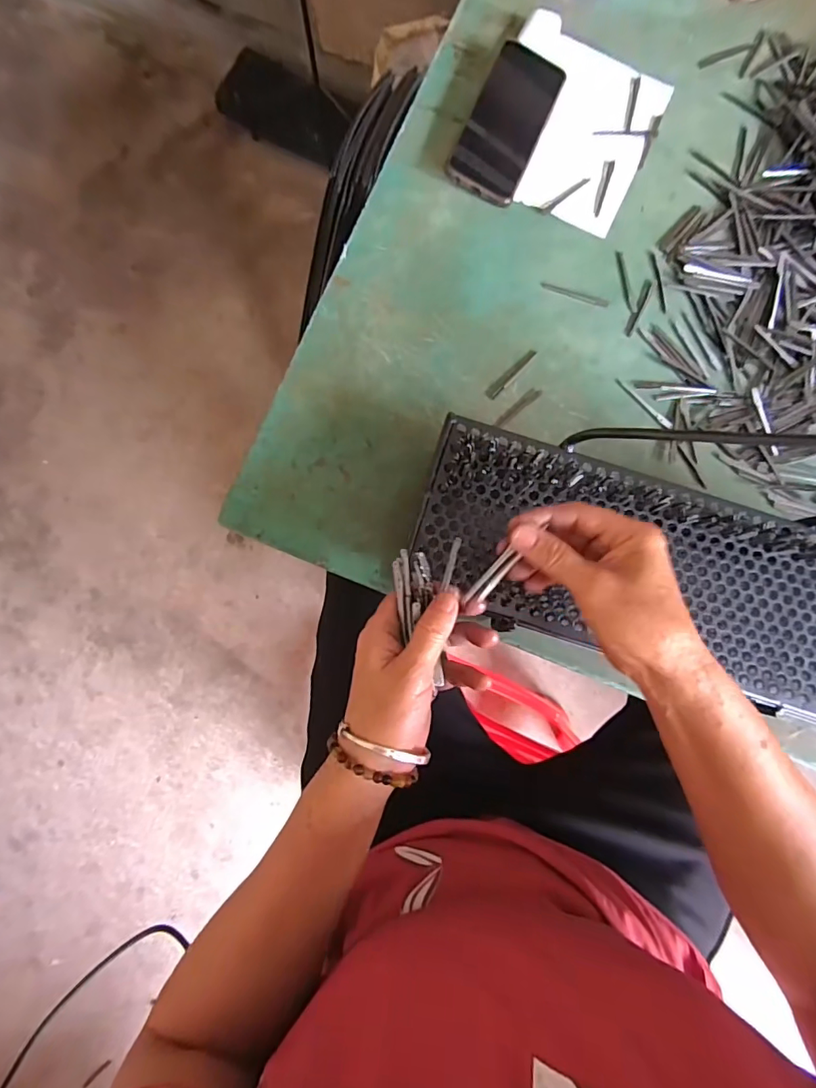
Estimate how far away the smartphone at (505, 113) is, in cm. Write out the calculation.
Edge pixels: (537, 54), (473, 193)
True span parallel to the image plane ≈ 15.8 cm
Apparent span = √((537 - 473)² + (193 - 54)²) = 153 px
Focal length ≈ 470 px
Distance = focal length × true span / apparent span = 470 × 15.8 / 153 = 48.5 cm
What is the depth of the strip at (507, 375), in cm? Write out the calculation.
Edge pixels: (532, 350), (487, 398)
True span parallel to the image plane ≈ 6.3 cm
Apparent span = √((532 - 487)² + (398 - 350)²) = 66 px
Distance = focal length × true span / apparent span = 470 × 6.3 / 66 = 44.9 cm
